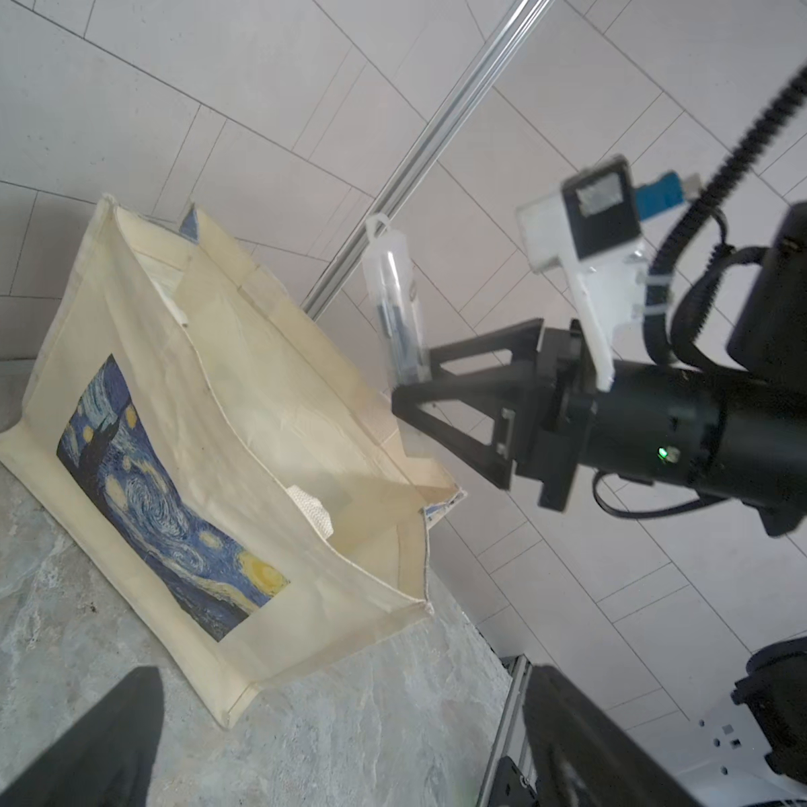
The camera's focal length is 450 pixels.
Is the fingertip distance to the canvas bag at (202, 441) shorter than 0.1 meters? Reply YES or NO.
NO
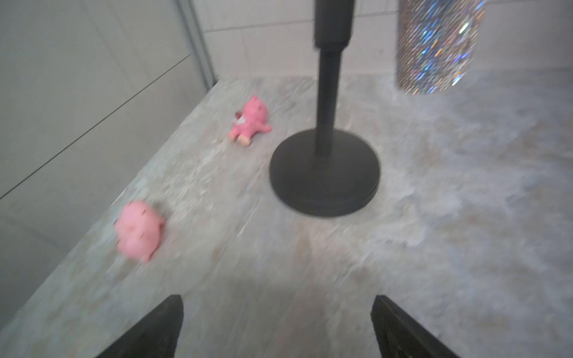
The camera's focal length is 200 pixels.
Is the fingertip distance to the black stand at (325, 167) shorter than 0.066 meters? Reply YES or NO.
NO
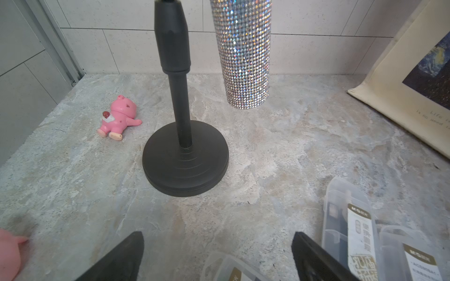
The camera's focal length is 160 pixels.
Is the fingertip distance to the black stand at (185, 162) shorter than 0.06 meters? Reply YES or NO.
NO
